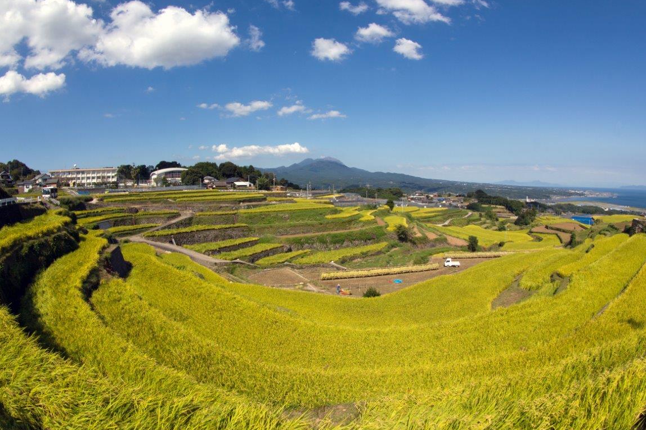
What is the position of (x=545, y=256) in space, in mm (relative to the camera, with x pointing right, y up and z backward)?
(13347, -2474, -21875)

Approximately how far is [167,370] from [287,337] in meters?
4.84

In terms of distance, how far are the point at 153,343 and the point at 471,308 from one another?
11218 mm

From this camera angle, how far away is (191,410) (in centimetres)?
424

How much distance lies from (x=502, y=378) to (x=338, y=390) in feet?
10.0

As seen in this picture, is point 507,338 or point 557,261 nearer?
point 507,338

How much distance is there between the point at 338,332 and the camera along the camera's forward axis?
1105cm

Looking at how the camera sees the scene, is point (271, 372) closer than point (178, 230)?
Yes

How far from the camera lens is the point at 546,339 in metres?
9.21

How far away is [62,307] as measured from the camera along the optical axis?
8071 mm

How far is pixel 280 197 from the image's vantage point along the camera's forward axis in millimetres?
58809

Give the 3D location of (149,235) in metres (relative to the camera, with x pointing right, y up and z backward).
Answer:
(-14.95, -1.76, -31.52)

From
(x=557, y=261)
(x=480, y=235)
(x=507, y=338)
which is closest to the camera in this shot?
(x=507, y=338)

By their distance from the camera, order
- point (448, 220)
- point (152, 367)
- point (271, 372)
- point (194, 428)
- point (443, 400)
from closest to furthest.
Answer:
1. point (194, 428)
2. point (443, 400)
3. point (152, 367)
4. point (271, 372)
5. point (448, 220)

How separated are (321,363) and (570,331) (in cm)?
647

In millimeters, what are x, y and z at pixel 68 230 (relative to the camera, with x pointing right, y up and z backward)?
(-9932, -621, -14281)

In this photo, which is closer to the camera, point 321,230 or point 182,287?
point 182,287

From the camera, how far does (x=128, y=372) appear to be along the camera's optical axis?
19.1ft

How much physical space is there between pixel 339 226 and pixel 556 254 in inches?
922

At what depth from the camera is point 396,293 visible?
1743 centimetres

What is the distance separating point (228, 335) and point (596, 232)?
3415cm

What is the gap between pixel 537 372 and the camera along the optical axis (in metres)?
6.22

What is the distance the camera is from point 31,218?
16482 millimetres
